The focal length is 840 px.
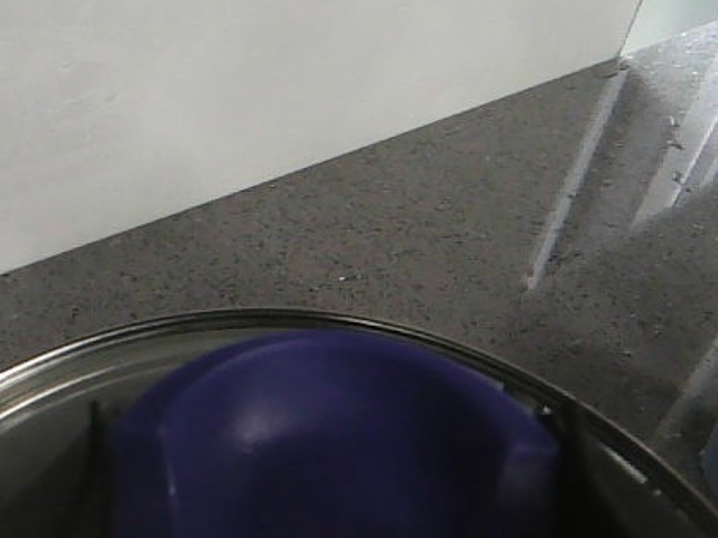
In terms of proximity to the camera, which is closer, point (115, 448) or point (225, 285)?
point (115, 448)

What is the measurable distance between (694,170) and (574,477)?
51.7 centimetres

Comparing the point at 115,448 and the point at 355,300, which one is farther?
the point at 355,300

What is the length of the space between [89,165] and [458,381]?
30.4 centimetres

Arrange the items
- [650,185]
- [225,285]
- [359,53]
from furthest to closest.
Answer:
[650,185] → [359,53] → [225,285]

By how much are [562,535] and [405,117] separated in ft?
1.477

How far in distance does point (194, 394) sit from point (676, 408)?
0.343 meters

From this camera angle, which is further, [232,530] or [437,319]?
[437,319]

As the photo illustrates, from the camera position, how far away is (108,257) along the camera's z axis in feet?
1.316

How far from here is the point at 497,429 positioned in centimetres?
11.0

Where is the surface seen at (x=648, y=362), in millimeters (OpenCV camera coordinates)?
(143, 46, 425)

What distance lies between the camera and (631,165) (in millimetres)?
564

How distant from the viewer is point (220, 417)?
112 mm

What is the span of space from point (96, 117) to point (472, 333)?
0.202 metres

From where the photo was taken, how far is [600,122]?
599 mm

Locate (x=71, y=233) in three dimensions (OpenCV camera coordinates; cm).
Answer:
(-13.6, -1.7, 39.7)

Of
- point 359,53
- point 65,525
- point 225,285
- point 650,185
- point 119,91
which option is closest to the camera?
point 65,525

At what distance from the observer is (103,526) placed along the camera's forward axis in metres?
0.097

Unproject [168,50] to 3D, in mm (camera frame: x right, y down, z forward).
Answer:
(-85, -97, 371)

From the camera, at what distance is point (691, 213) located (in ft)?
1.754

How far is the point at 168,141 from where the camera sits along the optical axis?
405 millimetres

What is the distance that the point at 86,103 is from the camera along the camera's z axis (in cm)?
35.9

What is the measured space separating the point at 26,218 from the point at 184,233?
7.7cm
